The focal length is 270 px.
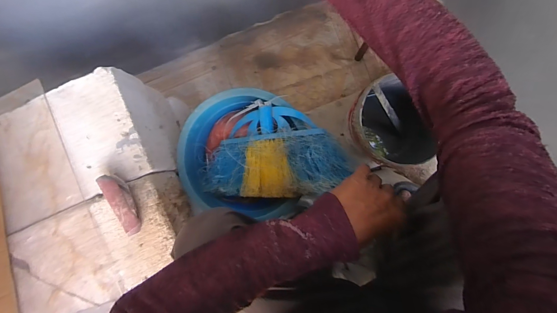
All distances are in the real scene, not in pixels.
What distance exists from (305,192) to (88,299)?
40.7 cm

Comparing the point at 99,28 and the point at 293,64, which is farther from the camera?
the point at 293,64

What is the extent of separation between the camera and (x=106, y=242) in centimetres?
45.1

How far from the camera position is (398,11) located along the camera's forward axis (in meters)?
0.268

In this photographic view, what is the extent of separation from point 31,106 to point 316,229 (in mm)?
536

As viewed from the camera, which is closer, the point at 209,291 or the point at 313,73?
the point at 209,291

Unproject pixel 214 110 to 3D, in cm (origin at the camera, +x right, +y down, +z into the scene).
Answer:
(-12.5, -9.1, 52.7)

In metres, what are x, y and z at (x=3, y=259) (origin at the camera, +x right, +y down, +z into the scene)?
(-0.459, 0.172, 0.447)

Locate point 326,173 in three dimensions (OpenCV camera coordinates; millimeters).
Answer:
(75, 27, 420)

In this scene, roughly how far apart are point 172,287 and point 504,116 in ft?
1.149

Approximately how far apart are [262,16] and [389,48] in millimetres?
589

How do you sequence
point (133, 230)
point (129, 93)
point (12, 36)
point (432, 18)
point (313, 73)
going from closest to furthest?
point (432, 18)
point (133, 230)
point (129, 93)
point (12, 36)
point (313, 73)

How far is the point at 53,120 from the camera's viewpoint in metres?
0.463

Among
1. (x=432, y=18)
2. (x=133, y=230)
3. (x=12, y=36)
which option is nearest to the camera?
(x=432, y=18)

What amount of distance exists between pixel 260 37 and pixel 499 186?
776mm

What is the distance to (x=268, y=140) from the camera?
0.485m

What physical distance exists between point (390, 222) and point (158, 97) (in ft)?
1.801

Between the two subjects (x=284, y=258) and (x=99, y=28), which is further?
(x=99, y=28)

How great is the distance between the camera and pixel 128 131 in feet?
1.482

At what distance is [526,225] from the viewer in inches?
7.33

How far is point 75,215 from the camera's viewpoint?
0.456 m

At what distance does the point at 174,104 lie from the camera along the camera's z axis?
662 mm

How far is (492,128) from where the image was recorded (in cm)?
22.8
